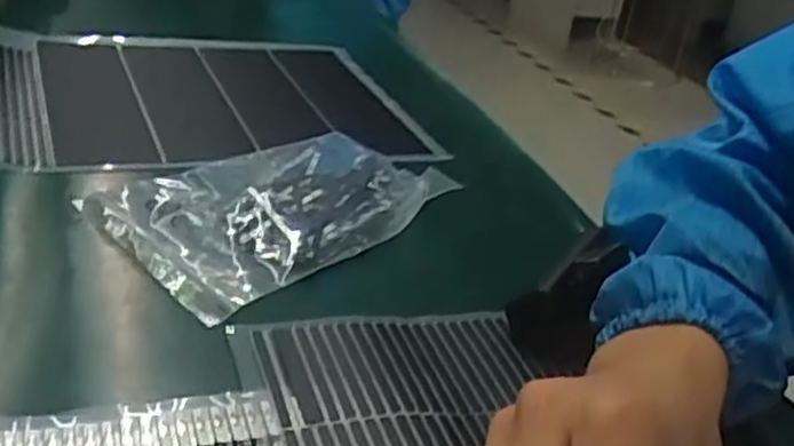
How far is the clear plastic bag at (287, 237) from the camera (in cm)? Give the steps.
Endpoints: (140, 264), (456, 182)
Real span ~ 18.5 cm
Span in the image = sqrt((456 - 140)**2 + (264 - 182)**2) = 326 px
Focal length ~ 790 px
Distance from the camera = focal length * real span / span in the image = 790 * 18.5 / 326 = 44.8 cm
